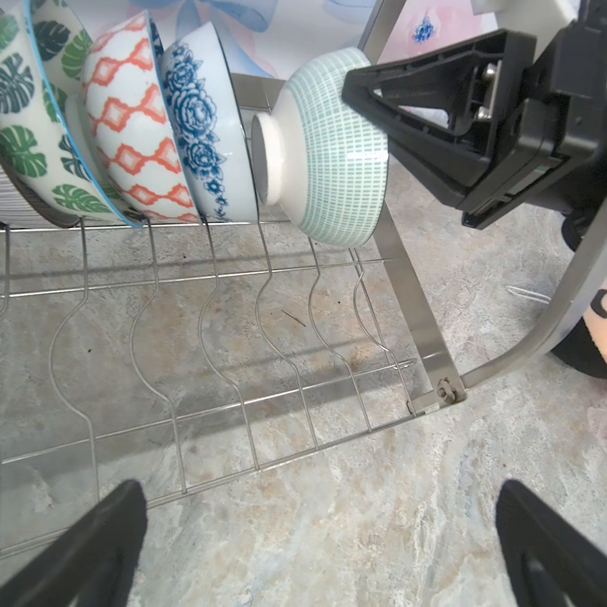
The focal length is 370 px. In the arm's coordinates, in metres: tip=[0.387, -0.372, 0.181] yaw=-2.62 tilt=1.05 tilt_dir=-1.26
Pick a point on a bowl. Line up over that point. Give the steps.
Bowl: pixel (320, 150)
Going straight down, the gripper lands at: (231, 518)
Gap right in the picture ≈ 0.008 m
Gap up in the picture ≈ 0.154 m
Picture right, in the arm's axes = (cos(yaw), sin(yaw)) = (cos(-2.62), sin(-2.62)) = (-0.867, -0.498)
Picture up, in the arm's axes = (-sin(yaw), cos(yaw)) = (0.498, -0.867)
Move = gap right × picture right + gap up × picture up = 0.008 × (-0.867, -0.498) + 0.154 × (0.498, -0.867) = (0.070, -0.138) m
Target = tip + move = (0.387, -0.372) + (0.070, -0.138) = (0.457, -0.510) m
Distance to move = √(0.070² + (-0.138)²) = 0.155 m
Lined up before moving (within 0.02 m)? 0.155 ≥ 0.02, so no
